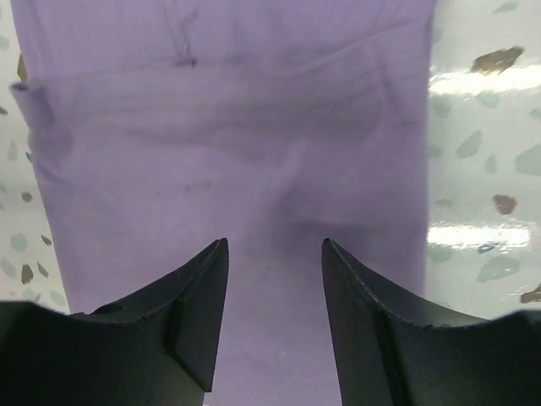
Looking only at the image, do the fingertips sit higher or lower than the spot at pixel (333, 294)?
Higher.

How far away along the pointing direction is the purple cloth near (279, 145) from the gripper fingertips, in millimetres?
About 64 mm.

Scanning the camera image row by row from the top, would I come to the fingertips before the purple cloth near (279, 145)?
No.

